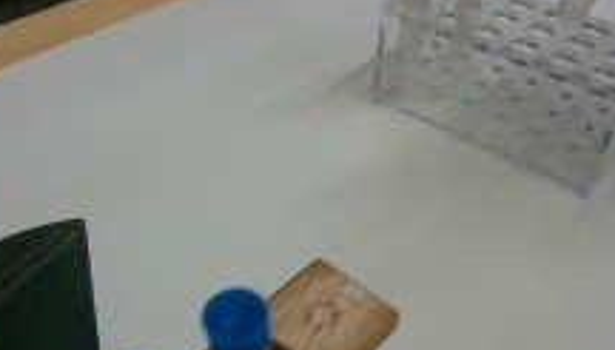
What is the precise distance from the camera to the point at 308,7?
53.8cm

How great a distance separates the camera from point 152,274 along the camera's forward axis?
0.314 meters

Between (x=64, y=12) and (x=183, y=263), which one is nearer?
(x=183, y=263)

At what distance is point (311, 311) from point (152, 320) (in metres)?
0.127

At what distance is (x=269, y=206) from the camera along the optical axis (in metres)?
0.352

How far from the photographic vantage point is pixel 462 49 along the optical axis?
0.369 m

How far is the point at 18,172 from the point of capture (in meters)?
0.371

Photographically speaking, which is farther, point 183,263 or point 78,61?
point 78,61

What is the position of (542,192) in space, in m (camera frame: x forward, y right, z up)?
(0.366, 0.141, -0.010)

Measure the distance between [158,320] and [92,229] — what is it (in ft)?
0.245

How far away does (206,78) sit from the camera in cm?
45.1

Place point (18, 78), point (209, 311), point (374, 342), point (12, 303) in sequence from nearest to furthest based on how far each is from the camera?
point (12, 303) → point (209, 311) → point (374, 342) → point (18, 78)

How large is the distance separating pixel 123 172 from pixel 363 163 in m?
0.144

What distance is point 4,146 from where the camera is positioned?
1.275 feet

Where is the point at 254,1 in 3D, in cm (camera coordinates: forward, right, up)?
(54.4, -4.4, 14.7)

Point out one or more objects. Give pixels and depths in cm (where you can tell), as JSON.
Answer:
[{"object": "wooden rack", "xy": [328, 320], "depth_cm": 19.1}, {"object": "clear plastic rack", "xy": [568, 95]}]

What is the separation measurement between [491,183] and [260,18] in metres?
0.250

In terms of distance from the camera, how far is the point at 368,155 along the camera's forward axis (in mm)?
390
